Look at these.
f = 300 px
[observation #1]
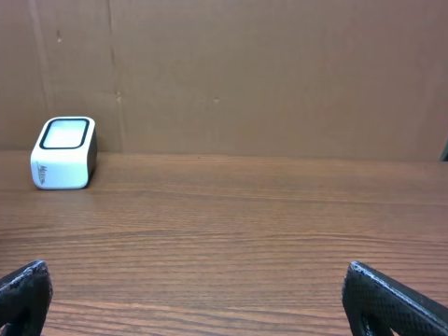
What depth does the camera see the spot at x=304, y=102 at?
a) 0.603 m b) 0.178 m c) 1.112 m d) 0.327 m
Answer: a
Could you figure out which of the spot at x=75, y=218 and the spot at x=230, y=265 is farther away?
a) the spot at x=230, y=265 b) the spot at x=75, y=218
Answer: b
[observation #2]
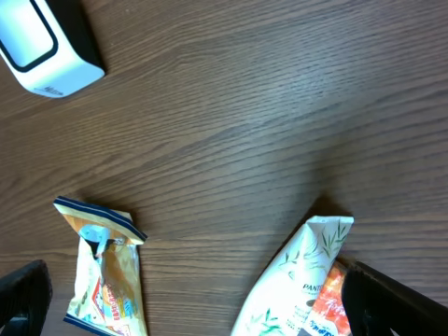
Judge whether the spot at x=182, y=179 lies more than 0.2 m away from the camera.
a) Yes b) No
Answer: a
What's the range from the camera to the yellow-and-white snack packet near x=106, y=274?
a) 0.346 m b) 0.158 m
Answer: a
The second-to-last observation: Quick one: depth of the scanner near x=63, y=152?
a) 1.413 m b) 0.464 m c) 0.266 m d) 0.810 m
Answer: b
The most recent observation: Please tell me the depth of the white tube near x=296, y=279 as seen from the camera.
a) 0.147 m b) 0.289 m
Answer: b
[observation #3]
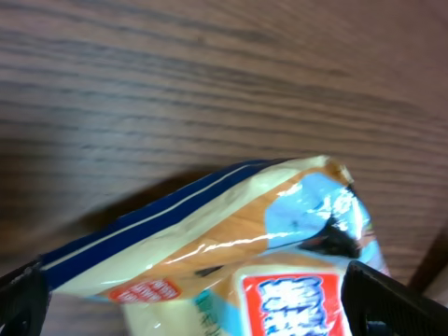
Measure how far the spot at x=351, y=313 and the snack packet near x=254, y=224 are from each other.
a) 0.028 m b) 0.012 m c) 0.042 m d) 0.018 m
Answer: c
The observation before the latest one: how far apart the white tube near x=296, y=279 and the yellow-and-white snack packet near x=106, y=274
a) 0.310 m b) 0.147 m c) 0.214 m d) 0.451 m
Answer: c
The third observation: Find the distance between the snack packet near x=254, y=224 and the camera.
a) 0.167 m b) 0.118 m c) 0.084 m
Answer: b
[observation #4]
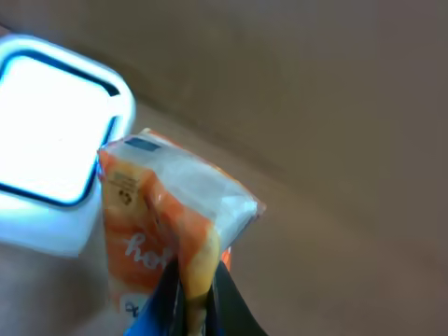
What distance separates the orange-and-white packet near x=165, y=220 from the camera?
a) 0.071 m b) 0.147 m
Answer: a
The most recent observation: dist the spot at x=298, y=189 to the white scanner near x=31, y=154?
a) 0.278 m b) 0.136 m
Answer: a
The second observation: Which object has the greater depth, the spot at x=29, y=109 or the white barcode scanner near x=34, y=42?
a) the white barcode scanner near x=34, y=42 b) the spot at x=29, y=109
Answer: b
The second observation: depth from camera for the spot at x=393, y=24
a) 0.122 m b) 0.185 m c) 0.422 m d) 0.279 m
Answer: d
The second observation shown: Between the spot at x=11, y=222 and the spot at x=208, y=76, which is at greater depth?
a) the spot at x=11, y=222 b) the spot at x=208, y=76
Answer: a
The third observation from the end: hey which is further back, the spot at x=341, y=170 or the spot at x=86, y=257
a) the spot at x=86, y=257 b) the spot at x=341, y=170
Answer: a
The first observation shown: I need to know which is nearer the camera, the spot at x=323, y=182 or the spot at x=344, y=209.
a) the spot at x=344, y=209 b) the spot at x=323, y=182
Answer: a
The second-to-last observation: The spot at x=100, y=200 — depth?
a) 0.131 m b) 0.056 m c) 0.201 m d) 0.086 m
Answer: a
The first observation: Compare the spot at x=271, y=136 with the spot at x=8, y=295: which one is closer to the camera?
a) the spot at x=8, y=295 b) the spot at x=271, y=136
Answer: a
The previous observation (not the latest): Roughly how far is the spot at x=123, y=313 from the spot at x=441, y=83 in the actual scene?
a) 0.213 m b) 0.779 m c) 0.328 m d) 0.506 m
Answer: c
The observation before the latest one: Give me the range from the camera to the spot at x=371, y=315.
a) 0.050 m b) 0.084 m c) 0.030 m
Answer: b
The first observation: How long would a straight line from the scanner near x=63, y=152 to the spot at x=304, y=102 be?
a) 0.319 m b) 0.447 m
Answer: b
